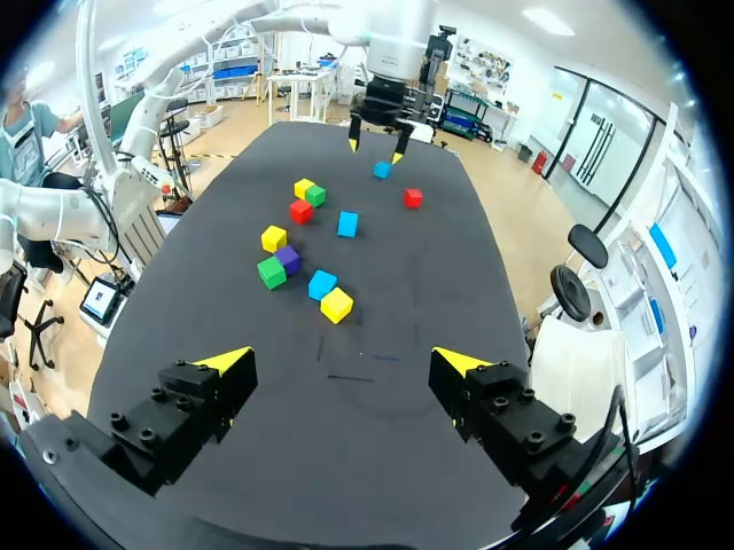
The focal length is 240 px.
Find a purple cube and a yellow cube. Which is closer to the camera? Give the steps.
Purple cube: pixel (289, 258), depth ~ 34.1 cm
Yellow cube: pixel (337, 304), depth ~ 30.7 cm
Comparison: 30.7 < 34.1
Closer: yellow cube
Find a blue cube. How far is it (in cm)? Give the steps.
Pixel: (322, 283)
Edge pixels: (314, 298), (328, 273)
Span in the image = sqrt((328 - 314)**2 + (298 - 273)**2) = 29 px
Actual span ~ 4.0 cm
Distance = focal length * actual span / span in the image = 240 * 4.0 / 29 = 33.1 cm
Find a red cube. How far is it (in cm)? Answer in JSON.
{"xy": [302, 211], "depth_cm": 41.0}
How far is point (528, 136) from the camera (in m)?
3.366
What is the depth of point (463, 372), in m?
0.076
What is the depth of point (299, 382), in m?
0.267
